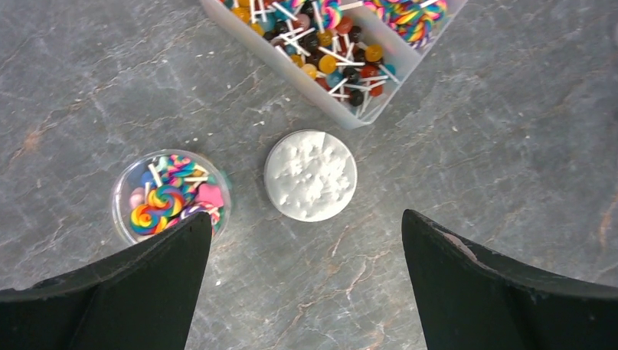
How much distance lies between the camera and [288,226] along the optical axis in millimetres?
308

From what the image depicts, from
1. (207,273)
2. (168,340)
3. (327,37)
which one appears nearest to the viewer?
(168,340)

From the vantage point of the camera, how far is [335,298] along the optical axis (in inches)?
12.48

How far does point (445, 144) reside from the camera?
1.058 ft

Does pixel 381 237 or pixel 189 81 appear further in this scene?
pixel 381 237

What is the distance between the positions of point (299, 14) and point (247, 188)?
15.4 cm

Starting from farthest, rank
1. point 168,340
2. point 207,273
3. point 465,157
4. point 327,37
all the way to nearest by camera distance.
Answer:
point 465,157
point 207,273
point 327,37
point 168,340

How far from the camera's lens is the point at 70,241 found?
0.286 m

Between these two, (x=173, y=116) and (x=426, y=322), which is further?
(x=173, y=116)

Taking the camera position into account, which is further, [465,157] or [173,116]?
[465,157]

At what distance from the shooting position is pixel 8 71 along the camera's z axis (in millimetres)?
273

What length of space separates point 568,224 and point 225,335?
0.366 metres

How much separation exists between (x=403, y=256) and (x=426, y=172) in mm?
85

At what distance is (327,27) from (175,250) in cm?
22.4

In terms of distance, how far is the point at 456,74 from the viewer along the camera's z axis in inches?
12.62

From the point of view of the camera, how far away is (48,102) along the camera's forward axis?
0.278 meters

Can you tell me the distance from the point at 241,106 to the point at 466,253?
0.244m

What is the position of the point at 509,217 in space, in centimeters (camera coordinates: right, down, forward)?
(20.5, 4.4, 33.5)

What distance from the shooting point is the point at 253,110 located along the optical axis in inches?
11.77

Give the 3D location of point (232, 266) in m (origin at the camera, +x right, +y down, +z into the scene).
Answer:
(-0.070, 0.084, 0.304)

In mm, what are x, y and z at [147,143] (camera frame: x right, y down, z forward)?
(-142, -27, 289)

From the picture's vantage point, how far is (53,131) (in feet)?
0.917

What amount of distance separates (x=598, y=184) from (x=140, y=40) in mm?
473
